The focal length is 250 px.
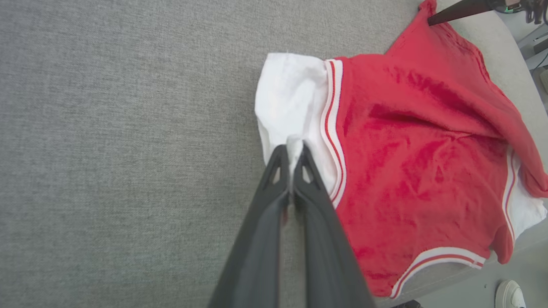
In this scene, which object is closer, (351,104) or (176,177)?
(176,177)

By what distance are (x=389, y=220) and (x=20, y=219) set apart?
235mm

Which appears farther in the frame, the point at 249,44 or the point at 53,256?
the point at 249,44

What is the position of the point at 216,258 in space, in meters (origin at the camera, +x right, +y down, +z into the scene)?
(-0.036, 0.065, 0.160)

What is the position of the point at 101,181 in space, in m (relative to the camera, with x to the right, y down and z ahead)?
(-0.095, 0.015, 0.137)

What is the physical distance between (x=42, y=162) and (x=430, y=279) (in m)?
0.31

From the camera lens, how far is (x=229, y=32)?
0.18 meters

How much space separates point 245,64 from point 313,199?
133 mm

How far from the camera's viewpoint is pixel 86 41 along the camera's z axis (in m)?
0.14

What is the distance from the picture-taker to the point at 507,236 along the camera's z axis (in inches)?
9.34

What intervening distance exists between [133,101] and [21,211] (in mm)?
78

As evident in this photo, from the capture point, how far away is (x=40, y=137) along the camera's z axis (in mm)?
128

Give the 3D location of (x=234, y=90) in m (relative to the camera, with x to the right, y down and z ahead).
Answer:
(-0.028, -0.045, 0.172)

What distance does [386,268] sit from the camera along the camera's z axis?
0.19 meters

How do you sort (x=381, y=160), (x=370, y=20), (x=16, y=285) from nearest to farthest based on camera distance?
(x=16, y=285), (x=381, y=160), (x=370, y=20)

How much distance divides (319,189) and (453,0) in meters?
0.49

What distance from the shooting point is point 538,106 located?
429mm

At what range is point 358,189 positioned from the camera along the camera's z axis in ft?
0.64

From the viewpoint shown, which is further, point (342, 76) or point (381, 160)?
point (381, 160)

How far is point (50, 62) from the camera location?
13.2cm

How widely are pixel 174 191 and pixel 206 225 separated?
0.03 m

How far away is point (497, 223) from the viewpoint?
0.24m

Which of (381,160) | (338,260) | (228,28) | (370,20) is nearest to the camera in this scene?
(338,260)
